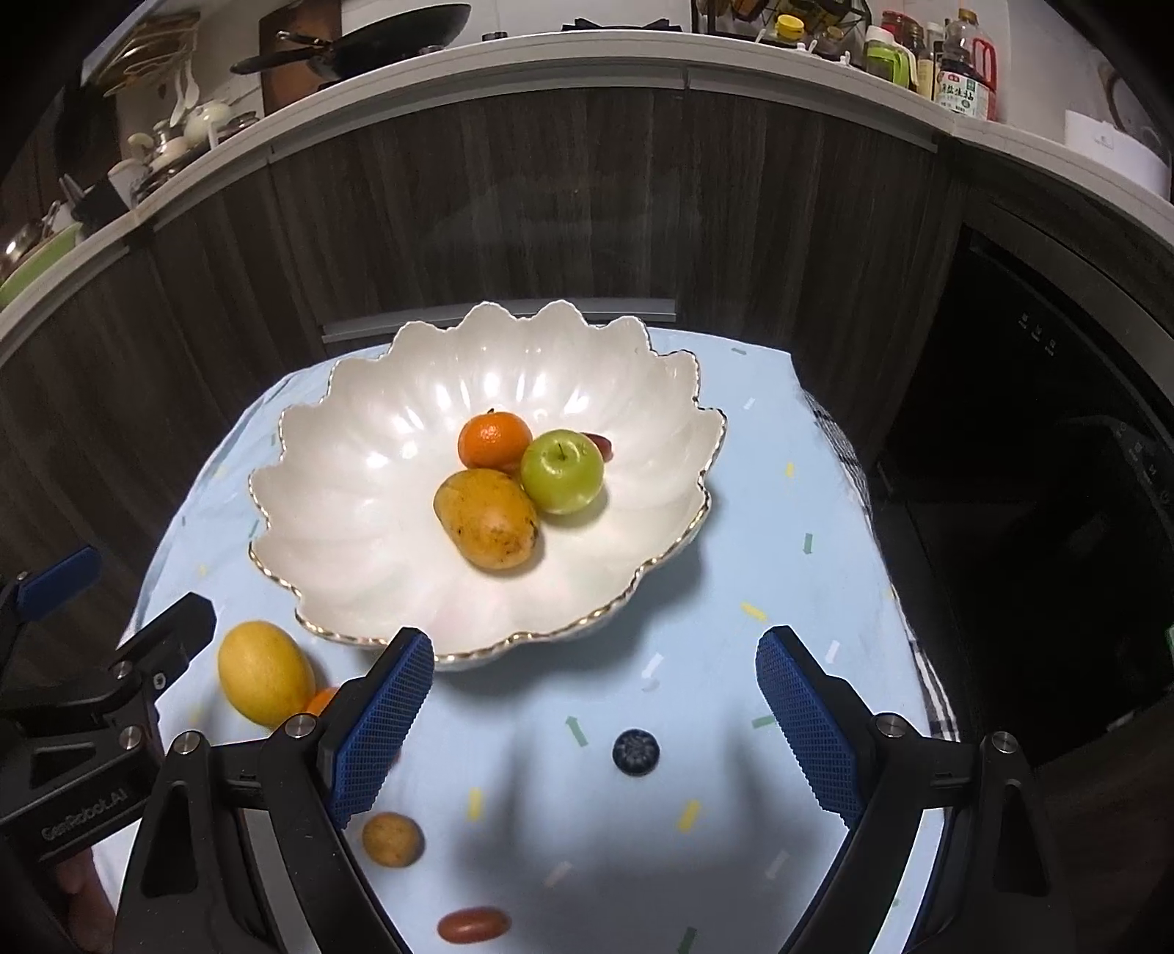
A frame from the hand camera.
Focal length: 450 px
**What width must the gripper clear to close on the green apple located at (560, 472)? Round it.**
Roughly 5 cm

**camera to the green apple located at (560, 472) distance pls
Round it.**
Roughly 24 cm

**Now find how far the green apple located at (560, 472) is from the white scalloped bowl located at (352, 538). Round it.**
Roughly 14 cm

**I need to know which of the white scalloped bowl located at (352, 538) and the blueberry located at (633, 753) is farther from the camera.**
The white scalloped bowl

